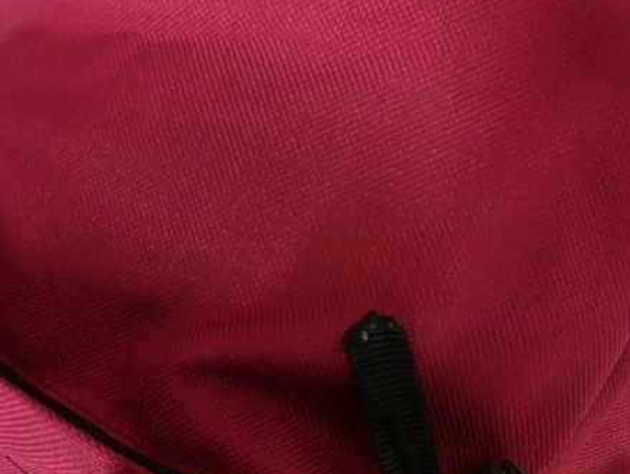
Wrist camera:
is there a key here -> Nope.
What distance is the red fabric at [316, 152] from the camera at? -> 0.095 m.
